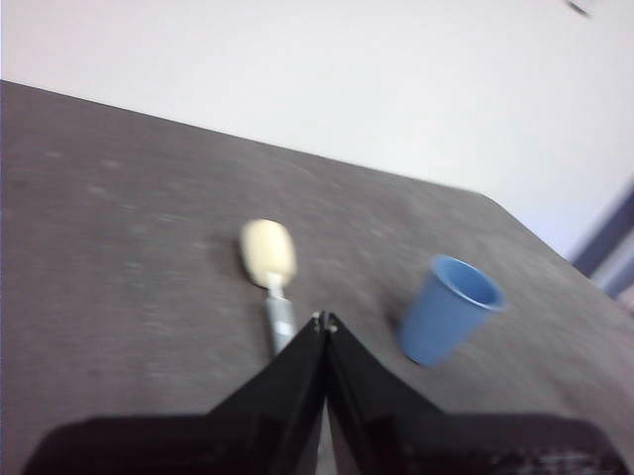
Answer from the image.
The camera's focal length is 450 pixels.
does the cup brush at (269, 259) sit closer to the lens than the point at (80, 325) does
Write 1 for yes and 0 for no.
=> 0
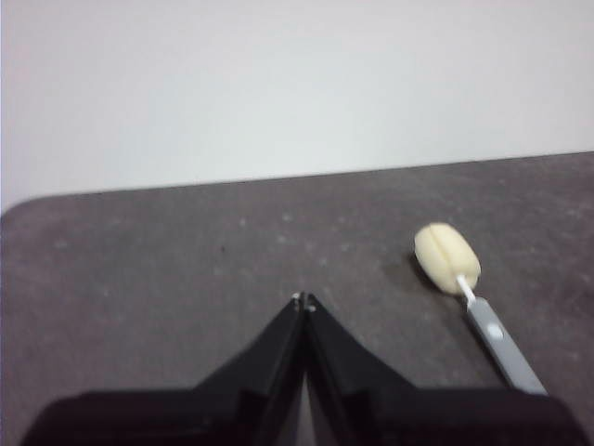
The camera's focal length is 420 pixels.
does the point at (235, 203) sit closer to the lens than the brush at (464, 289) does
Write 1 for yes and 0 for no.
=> 0
